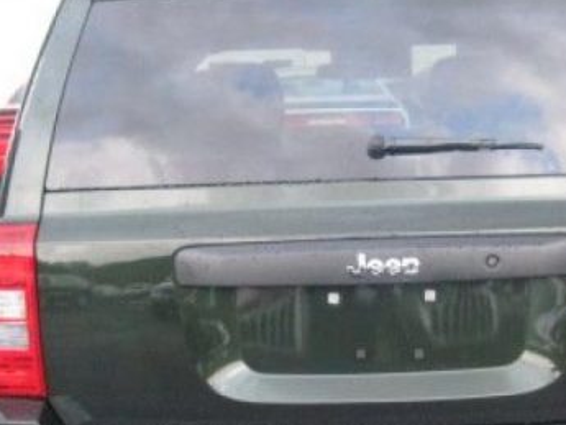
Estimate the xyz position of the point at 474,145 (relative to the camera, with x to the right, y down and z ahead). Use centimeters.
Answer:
(45, -16, 293)

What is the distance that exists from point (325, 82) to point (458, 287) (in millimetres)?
628

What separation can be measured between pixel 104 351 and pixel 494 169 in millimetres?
990

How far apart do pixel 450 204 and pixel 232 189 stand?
19.7 inches

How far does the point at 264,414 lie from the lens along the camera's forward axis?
281 cm

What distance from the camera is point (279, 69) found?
305 cm

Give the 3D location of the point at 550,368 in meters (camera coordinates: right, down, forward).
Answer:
(0.61, 0.35, 2.82)

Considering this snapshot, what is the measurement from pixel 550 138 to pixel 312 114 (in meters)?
0.57

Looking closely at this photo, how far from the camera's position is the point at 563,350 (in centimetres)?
281

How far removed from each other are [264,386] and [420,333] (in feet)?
1.22

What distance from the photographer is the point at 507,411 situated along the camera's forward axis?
2.82m

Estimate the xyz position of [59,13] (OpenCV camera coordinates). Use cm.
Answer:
(-55, -49, 314)

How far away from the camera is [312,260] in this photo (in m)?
2.78

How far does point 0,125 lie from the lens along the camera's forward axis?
15.4 metres

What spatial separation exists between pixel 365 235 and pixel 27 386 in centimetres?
85

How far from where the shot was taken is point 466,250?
109 inches

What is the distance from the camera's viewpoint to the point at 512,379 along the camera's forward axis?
111 inches

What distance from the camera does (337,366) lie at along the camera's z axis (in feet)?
9.24
